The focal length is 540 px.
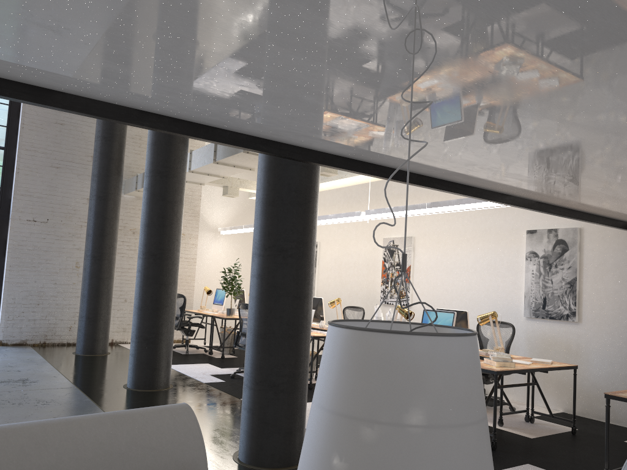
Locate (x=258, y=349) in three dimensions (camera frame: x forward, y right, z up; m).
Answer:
(4.25, -0.43, -0.83)

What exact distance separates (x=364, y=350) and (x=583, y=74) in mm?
1632

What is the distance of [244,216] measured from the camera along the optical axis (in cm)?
1256

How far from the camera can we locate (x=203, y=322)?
1087 cm

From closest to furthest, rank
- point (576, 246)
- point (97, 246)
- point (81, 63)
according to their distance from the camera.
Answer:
point (81, 63) < point (576, 246) < point (97, 246)

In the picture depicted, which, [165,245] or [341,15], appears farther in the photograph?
[165,245]

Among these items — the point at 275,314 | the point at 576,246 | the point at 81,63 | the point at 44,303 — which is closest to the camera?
the point at 81,63

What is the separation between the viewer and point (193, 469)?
2.51 meters

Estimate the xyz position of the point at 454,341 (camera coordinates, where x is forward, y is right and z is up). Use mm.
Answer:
(1073, 278, -195)

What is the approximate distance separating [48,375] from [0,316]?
127 inches

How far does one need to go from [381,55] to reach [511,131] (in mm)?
1152

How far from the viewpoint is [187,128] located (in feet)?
9.90

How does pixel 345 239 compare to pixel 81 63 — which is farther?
pixel 345 239

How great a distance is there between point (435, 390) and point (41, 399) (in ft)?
19.7

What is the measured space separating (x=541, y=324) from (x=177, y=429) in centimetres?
589

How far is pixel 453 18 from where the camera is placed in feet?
5.64

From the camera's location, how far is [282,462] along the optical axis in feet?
13.7

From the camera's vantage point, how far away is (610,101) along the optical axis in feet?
7.75

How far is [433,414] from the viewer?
102 cm

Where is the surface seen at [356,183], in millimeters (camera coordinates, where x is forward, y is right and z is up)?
(8880, 706, 973)

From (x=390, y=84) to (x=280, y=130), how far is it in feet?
3.14

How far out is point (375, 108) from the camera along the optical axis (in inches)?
104

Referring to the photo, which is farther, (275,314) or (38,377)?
(38,377)
